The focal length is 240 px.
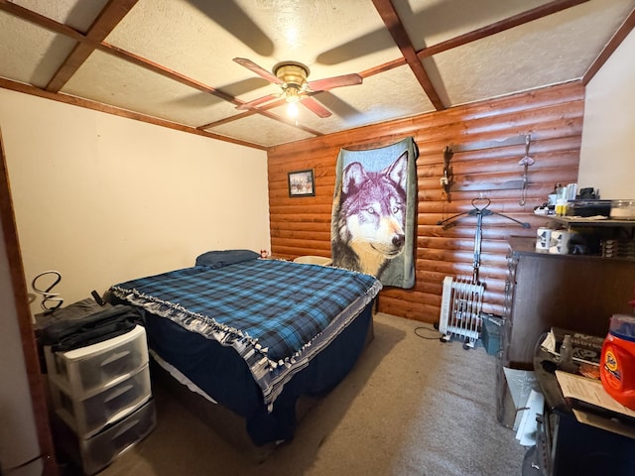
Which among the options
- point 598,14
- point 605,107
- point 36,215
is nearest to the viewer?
point 598,14

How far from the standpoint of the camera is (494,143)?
2.39m

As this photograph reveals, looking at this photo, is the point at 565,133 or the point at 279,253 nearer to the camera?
the point at 565,133

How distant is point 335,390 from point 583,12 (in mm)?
2766

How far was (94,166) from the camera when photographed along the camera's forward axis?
2.37 metres

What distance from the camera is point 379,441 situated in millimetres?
1468

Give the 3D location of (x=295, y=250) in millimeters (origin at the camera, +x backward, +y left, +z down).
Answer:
(-4074, 372, 207)

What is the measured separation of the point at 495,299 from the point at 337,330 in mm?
1827

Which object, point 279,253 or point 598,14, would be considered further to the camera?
point 279,253

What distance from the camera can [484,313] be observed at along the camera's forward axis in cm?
255

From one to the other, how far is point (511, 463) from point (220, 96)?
330 centimetres

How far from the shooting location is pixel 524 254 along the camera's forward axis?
1.34 metres

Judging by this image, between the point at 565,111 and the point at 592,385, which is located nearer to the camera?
the point at 592,385

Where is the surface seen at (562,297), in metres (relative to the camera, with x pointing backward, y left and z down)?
(-1.28, -1.28, 0.31)

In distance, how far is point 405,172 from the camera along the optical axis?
9.33 feet

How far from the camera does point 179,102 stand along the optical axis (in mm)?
2385

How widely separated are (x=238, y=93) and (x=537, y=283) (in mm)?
2604

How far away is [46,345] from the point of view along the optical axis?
138cm

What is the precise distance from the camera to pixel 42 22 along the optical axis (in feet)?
4.34

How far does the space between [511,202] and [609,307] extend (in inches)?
56.6

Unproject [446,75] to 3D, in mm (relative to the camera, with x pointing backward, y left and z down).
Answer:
(-1957, -1036, -1298)

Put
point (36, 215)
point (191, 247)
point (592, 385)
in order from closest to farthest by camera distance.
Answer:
point (592, 385)
point (36, 215)
point (191, 247)

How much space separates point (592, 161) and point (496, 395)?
1.84m
